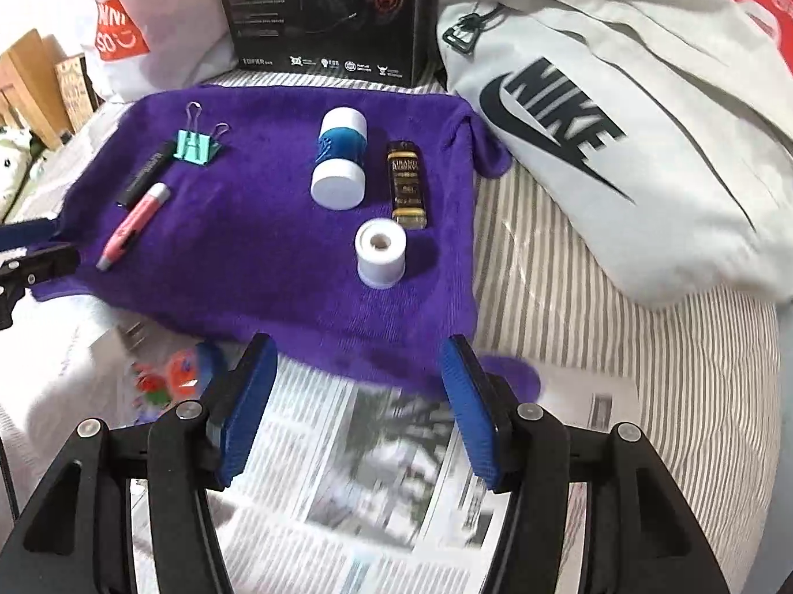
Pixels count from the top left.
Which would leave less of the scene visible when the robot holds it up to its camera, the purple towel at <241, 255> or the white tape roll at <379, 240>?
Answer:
The purple towel
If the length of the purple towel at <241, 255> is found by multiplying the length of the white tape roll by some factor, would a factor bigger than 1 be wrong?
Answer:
No
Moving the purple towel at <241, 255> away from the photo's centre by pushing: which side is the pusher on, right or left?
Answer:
Right
